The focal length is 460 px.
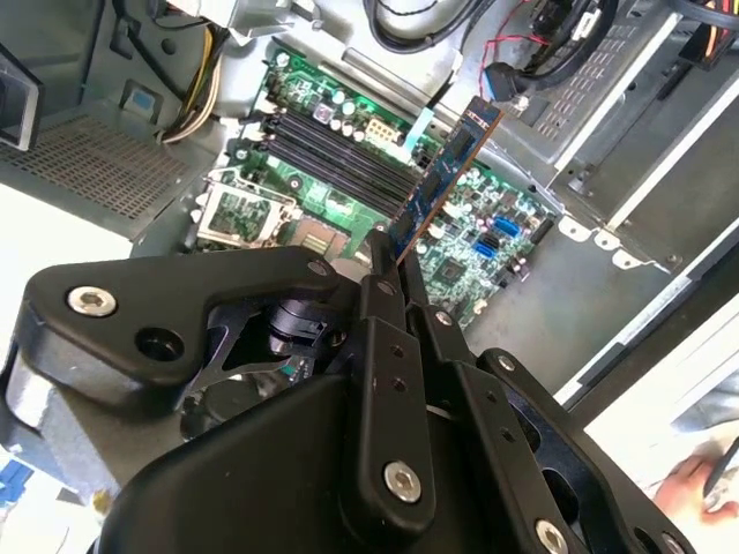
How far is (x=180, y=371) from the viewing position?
0.221 feet

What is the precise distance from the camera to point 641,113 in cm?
33.6

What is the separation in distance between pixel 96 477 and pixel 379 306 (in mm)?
70

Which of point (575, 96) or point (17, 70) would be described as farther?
point (575, 96)

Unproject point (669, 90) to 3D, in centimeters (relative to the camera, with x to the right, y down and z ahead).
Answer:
(21.4, -13.2, 32.1)

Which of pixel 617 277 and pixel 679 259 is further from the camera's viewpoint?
pixel 617 277

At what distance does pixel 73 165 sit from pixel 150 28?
12.5 centimetres

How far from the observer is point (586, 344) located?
0.29 meters

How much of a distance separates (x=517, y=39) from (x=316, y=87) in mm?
140

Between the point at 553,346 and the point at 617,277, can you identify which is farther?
the point at 553,346

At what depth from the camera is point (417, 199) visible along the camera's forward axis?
0.483 feet

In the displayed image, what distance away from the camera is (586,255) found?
32.1 centimetres

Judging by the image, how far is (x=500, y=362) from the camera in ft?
0.38

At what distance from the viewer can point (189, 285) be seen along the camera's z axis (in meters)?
0.08

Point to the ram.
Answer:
(445, 173)

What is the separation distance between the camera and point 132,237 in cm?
21.7

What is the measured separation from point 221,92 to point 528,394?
30.2 centimetres

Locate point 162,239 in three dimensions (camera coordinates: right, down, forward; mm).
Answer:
(-127, -23, 281)
